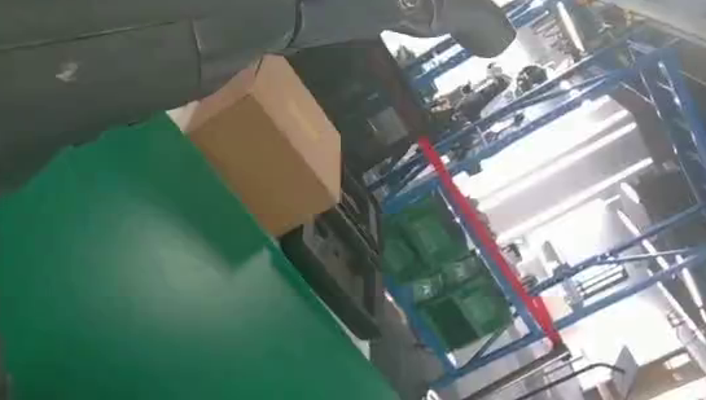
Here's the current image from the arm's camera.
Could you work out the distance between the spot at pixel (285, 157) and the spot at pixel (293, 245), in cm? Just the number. 14.4
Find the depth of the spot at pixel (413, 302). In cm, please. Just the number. 276.9
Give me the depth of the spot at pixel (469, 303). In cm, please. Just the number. 271.7
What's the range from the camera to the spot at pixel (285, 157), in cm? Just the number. 74.3
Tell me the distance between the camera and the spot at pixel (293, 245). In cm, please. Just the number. 81.8
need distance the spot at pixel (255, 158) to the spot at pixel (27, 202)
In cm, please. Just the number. 32.8
